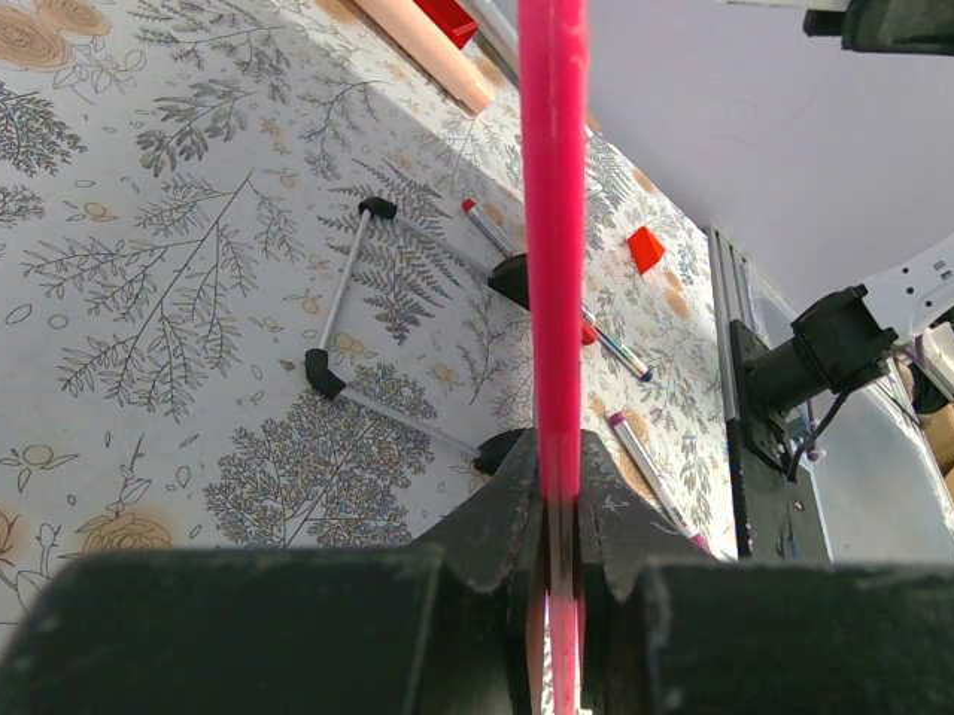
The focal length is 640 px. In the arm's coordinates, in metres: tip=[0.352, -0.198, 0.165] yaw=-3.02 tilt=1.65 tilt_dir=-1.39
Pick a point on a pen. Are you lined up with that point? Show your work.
Pen: at (620, 428)
Going straight down, the gripper lands at: (287, 647)
Gap right in the picture ~ 0.182 m
Gap up in the picture ~ 0.200 m
Picture right, in the arm's axes = (cos(yaw), sin(yaw)) = (cos(-3.02), sin(-3.02)) = (-0.993, -0.121)
Picture up, in the arm's axes = (-sin(yaw), cos(yaw)) = (0.121, -0.993)
Move = gap right * picture right + gap up * picture up = 0.182 * (-0.993, -0.121) + 0.200 * (0.121, -0.993) = (-0.157, -0.221) m
New position = tip + move = (0.352, -0.198) + (-0.157, -0.221) = (0.195, -0.419) m
Length of the move = sqrt((-0.157)**2 + (-0.221)**2) = 0.271 m
Lined up (within 0.02 m)? 0.271 >= 0.02, so no
